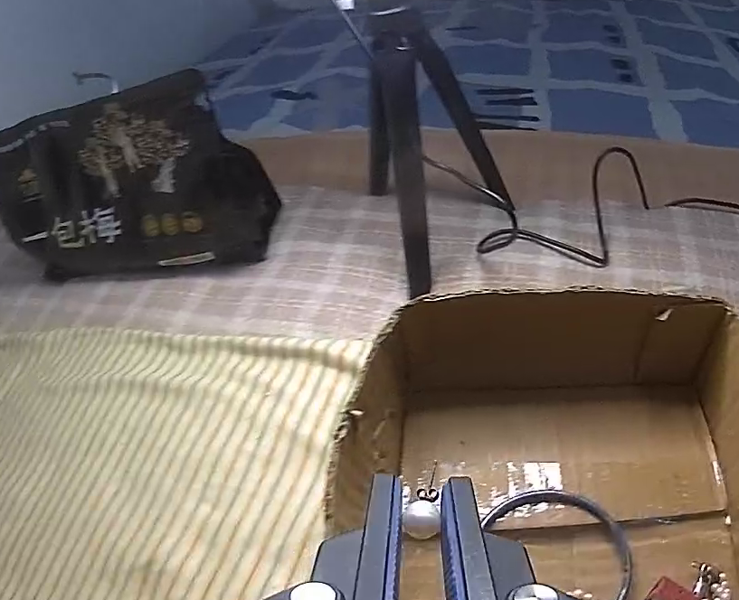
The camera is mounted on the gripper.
Q1. Where along the depth axis is pixel (459, 35), counting from the camera?
(A) 192 mm
(B) 381 mm
(C) 757 mm
A1. C

Q2. Please report the distance between the lens and pixel (65, 453).
(A) 150 mm
(B) 304 mm
A2. B

Q3. From this vantage point, how far off is pixel (587, 139)?
(A) 218 mm
(B) 455 mm
A3. B

Q4. From this vantage point, how far off is pixel (423, 564)?
(A) 149 mm
(B) 102 mm
(C) 219 mm
A4. C

Q5. camera to pixel (138, 353) distance pls
(A) 67 mm
(B) 117 mm
(C) 202 mm
(D) 351 mm
A5. D

Q6. Where along the depth axis is pixel (637, 561), counting from the camera?
(A) 199 mm
(B) 313 mm
A6. A

Q7. Give me the range from the camera to pixel (694, 239).
(A) 1166 mm
(B) 633 mm
(C) 344 mm
(D) 2149 mm
A7. C

